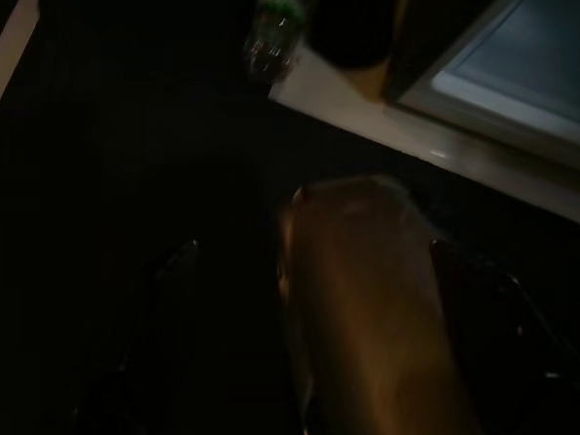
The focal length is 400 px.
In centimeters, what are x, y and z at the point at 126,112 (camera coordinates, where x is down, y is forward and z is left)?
(-12.8, 47.7, 19.9)

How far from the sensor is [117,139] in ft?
1.549

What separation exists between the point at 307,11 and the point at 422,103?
18.1 cm

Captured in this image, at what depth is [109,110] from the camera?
476 mm

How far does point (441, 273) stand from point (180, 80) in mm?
465

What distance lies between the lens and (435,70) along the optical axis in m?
0.398

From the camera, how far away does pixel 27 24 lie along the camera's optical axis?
19.01 inches

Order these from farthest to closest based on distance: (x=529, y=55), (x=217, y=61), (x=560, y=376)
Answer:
1. (x=217, y=61)
2. (x=529, y=55)
3. (x=560, y=376)

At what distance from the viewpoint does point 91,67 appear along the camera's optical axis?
481 millimetres

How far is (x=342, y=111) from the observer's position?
50.3 centimetres

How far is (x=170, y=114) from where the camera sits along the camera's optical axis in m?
0.482

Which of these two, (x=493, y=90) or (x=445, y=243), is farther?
(x=493, y=90)

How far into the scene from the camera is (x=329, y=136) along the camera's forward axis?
1.641ft

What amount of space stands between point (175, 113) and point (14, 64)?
0.204 metres

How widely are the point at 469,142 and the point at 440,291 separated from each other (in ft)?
1.554

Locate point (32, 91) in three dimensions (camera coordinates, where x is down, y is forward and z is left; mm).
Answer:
(-152, 472, 310)

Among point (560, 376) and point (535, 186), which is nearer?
point (560, 376)

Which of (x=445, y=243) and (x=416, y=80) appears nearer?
(x=445, y=243)

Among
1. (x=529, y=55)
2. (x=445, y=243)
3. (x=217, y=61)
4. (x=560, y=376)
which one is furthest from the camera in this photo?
(x=217, y=61)

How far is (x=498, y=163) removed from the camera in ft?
1.693

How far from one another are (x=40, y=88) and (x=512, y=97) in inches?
21.64

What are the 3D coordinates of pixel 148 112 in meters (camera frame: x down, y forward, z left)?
(-0.129, 0.480, 0.172)

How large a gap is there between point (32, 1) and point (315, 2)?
355 millimetres
